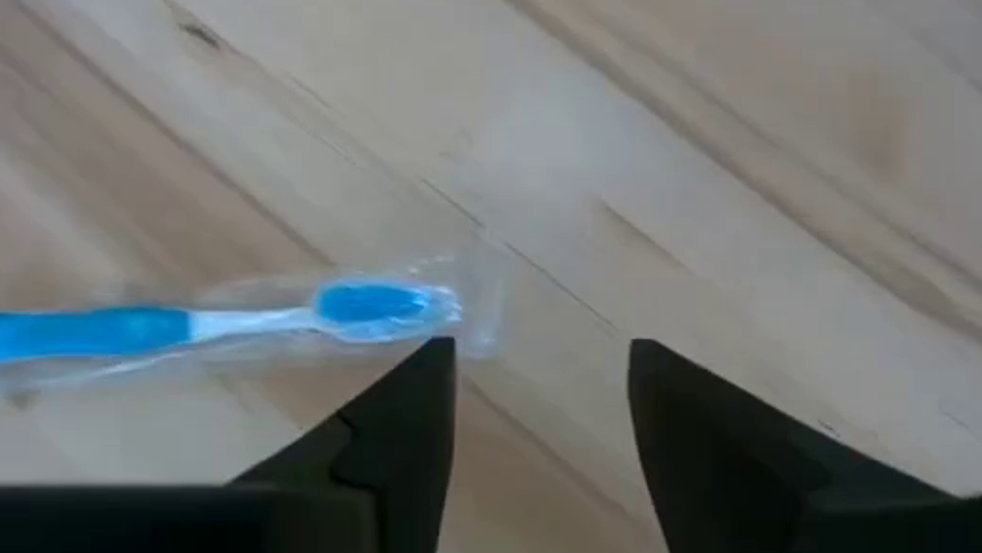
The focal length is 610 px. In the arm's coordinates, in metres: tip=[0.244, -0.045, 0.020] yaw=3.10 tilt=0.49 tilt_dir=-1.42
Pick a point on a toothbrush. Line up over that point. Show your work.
Toothbrush: pixel (368, 311)
Where the gripper would land: (545, 353)
Gap right in the picture ≈ -0.042 m
Gap up in the picture ≈ 0.010 m
Picture right, in the arm's axes = (cos(yaw), sin(yaw)) = (cos(3.10), sin(3.10)) = (-0.999, 0.042)
Picture up, in the arm's axes = (-sin(yaw), cos(yaw)) = (-0.042, -0.999)
Move = gap right × picture right + gap up × picture up = -0.042 × (-0.999, 0.042) + 0.010 × (-0.042, -0.999) = (0.042, -0.012) m
Target = tip + move = (0.244, -0.045) + (0.042, -0.012) = (0.286, -0.057) m
Distance to move = √(0.042² + (-0.012)²) = 0.044 m
Lined up before the move (within 0.02 m)? 0.044 ≥ 0.02, so no
